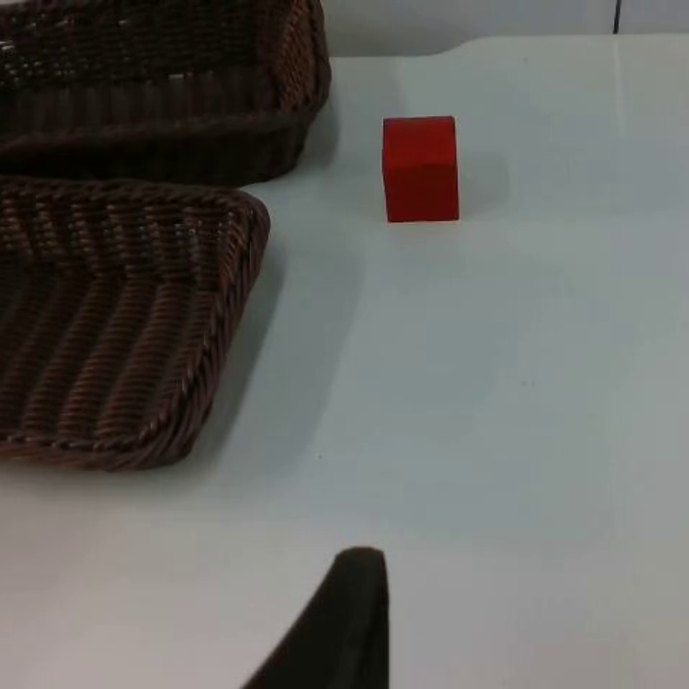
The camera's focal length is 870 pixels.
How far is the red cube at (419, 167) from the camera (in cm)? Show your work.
Real size ≈ 6.6 cm
Endpoints: (418, 117), (422, 219)
Apparent size = √((422 − 418)² + (219 − 117)²) = 102 px
Distance from the camera = focal length × real size / apparent size = 870 × 6.6 / 102 = 56.3 cm
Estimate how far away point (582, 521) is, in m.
0.44
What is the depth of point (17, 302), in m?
0.54
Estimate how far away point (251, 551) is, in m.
0.44
